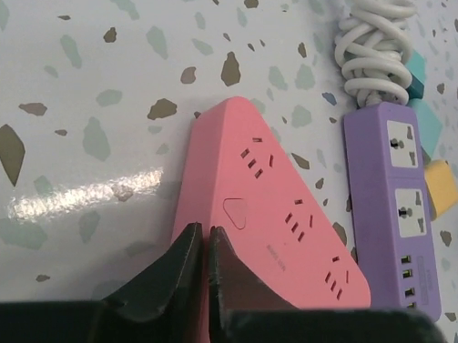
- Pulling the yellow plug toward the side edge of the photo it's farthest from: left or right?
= left
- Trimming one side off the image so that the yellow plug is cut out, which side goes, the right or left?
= right
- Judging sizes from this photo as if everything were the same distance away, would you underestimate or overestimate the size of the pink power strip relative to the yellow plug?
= overestimate
